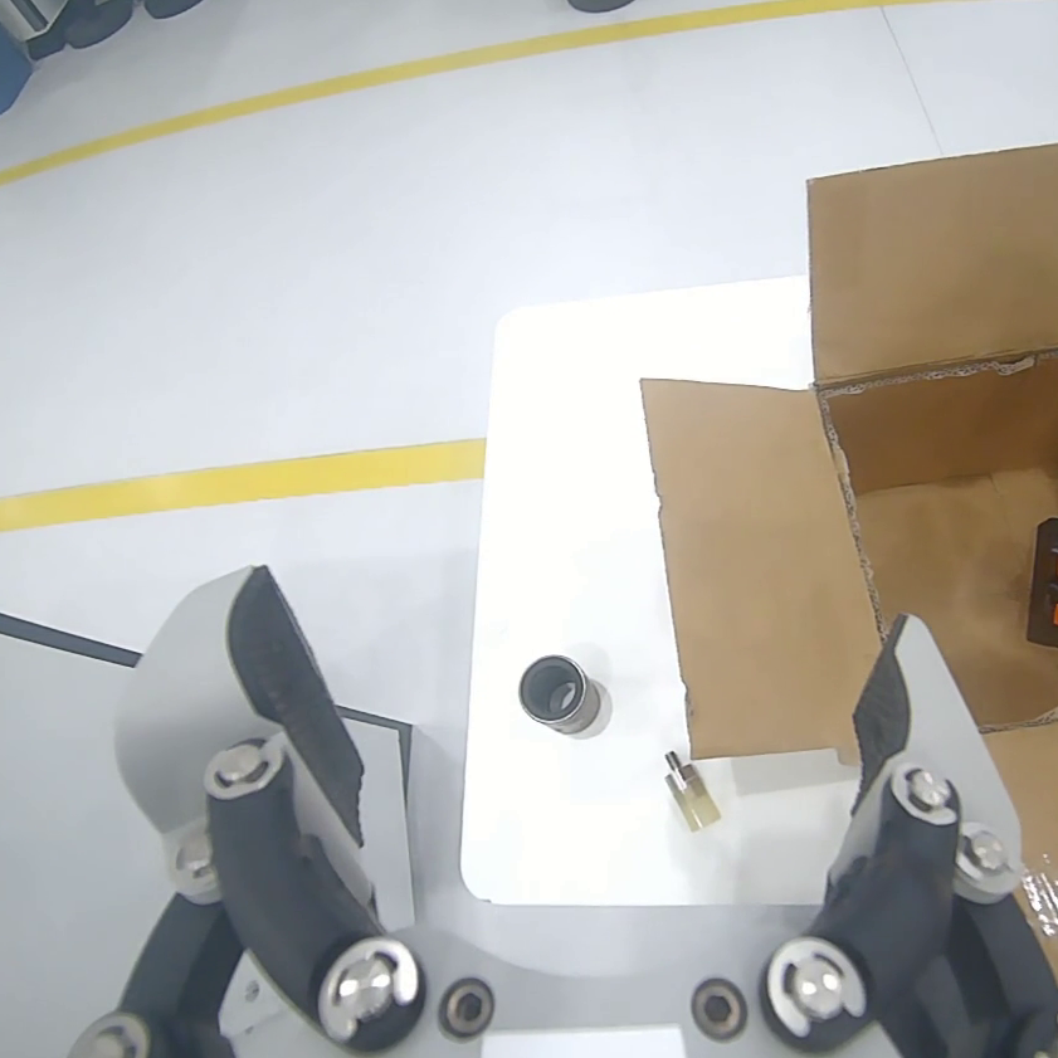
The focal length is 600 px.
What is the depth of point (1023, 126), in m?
1.47
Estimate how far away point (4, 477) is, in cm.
145.8
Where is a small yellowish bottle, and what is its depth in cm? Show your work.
Position in the image: (693, 794)
Edges: (669, 752), (707, 826)
Span in the image = sqrt((707 - 669)^2 + (826 - 752)^2) = 83 px
Real span: about 6.3 cm
Depth = focal length * real span / span in the image = 600 * 6.3 / 83 = 45.5 cm
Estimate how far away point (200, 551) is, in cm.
131.6
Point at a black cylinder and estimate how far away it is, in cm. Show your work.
Position in the image: (560, 695)
Edges: (538, 721), (583, 672)
Span in the image = sqrt((583 - 538)^2 + (721 - 672)^2) = 67 px
Real span: about 4.8 cm
Depth = focal length * real span / span in the image = 600 * 4.8 / 67 = 43.0 cm
